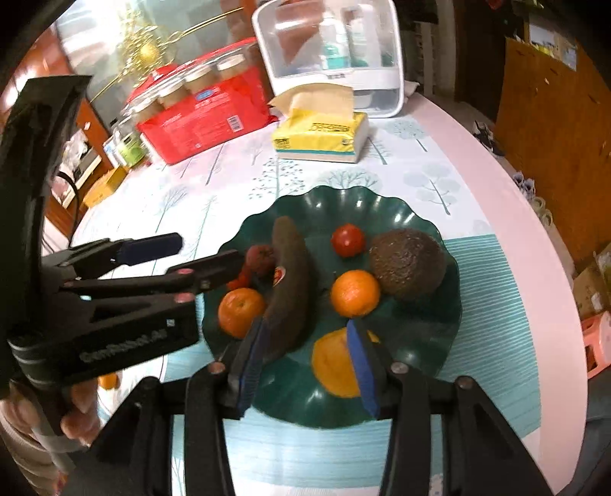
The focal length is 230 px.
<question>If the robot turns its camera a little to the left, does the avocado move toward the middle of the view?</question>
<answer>no</answer>
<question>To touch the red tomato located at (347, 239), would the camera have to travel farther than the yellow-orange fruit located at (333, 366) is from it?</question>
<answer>yes</answer>
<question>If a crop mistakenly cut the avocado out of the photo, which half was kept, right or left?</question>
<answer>left</answer>
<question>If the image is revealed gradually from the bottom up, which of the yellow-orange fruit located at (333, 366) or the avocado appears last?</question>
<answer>the avocado</answer>
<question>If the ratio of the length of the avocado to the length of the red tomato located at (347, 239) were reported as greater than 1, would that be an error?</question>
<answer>no</answer>
